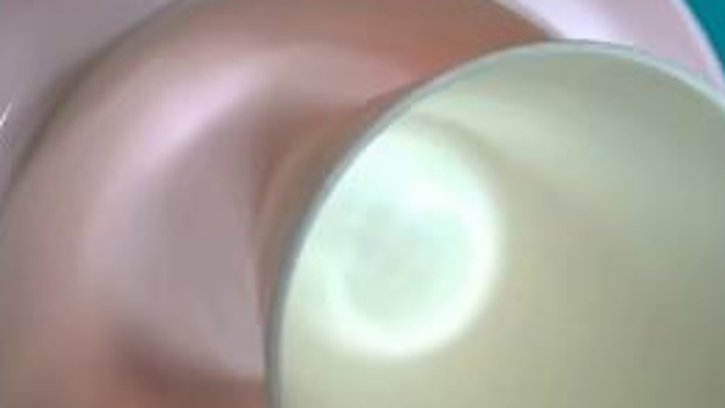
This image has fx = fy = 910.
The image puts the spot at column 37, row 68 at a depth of 172 millimetres.
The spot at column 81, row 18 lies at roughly 172 millimetres from the camera.
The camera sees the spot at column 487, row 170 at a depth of 184 millimetres.
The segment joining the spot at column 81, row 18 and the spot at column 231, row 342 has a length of 73 millimetres.
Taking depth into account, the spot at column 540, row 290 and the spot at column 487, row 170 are 27 millimetres apart.
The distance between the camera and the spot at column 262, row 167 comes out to 190 millimetres.
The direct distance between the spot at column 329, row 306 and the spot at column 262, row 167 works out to 32 millimetres.
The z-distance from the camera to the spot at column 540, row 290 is 175 millimetres.
